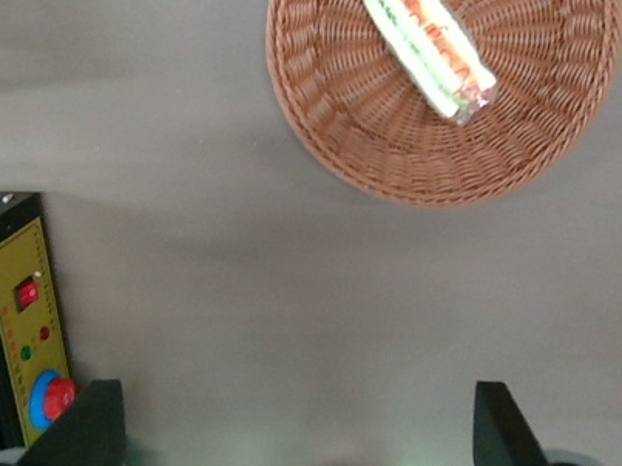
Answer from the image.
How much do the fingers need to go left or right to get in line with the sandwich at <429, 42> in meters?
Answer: Right by 0.076 m
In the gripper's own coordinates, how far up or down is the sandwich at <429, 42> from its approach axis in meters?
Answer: Up by 0.122 m
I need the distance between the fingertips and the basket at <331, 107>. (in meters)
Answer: Around 0.413 m
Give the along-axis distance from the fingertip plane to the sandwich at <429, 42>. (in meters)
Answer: Around 0.320 m
